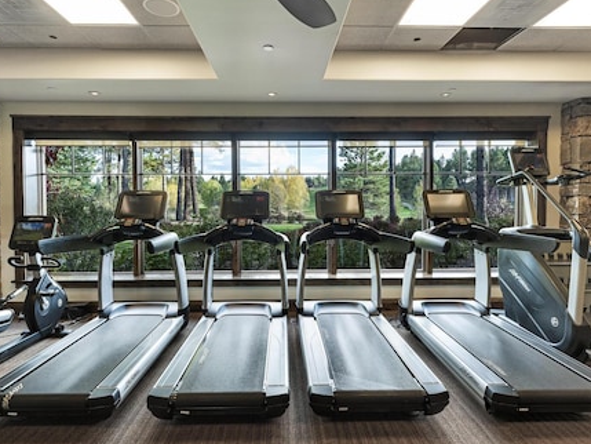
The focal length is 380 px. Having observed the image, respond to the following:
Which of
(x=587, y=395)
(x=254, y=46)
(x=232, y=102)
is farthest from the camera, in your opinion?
(x=232, y=102)

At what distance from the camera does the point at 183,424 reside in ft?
8.29

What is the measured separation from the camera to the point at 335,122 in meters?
5.09

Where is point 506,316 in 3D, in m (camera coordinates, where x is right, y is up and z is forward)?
(2.28, -1.01, 4.22)

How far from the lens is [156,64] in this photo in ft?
13.3

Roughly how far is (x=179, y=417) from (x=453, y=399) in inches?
75.5

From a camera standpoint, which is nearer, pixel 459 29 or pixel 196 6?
pixel 196 6

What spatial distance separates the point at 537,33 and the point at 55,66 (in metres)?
4.89

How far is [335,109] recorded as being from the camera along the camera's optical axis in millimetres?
5093

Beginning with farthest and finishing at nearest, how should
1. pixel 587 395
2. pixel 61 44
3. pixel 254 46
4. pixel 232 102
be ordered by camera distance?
pixel 232 102 → pixel 61 44 → pixel 254 46 → pixel 587 395

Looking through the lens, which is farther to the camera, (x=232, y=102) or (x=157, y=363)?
(x=232, y=102)

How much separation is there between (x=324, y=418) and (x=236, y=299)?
2.78 meters

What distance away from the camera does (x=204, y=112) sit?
504cm

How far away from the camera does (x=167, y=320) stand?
4101mm

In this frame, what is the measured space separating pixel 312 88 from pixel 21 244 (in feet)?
11.2

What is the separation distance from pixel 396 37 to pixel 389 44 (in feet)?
0.59

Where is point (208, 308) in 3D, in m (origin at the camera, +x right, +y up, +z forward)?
(-0.96, -0.94, 4.26)

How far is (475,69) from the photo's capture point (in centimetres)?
417

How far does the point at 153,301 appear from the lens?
513cm

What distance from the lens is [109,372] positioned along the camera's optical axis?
9.29ft

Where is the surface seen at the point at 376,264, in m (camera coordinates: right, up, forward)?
(0.93, -0.47, 4.42)

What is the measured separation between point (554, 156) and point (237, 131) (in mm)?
4309
